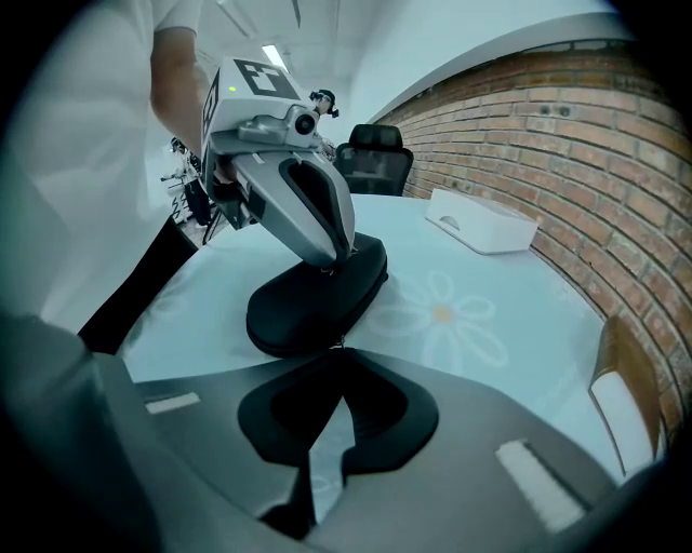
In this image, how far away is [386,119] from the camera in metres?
1.388

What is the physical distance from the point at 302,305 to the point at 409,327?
0.099m

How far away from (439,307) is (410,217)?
1.013 ft

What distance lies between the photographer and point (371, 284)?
13.8cm

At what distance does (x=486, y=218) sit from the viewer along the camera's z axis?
0.239 metres

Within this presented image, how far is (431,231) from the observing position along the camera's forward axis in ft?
1.104

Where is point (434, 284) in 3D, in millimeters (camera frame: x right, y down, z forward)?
(110, 20, 191)

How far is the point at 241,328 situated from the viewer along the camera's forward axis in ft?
0.428

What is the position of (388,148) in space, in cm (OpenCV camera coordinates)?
(27.3, -78.9, 91.0)

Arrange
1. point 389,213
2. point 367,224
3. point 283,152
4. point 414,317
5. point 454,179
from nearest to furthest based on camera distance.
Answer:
point 283,152 → point 414,317 → point 367,224 → point 389,213 → point 454,179

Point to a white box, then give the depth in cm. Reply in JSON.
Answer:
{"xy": [483, 232], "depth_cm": 24.9}

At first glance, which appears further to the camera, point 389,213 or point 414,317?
point 389,213

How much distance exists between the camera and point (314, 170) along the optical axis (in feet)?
0.386

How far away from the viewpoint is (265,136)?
0.304ft

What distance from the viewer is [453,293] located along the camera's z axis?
0.178 m

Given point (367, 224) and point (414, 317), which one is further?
point (367, 224)

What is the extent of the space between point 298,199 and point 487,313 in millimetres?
222

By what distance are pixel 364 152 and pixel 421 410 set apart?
121.8 cm
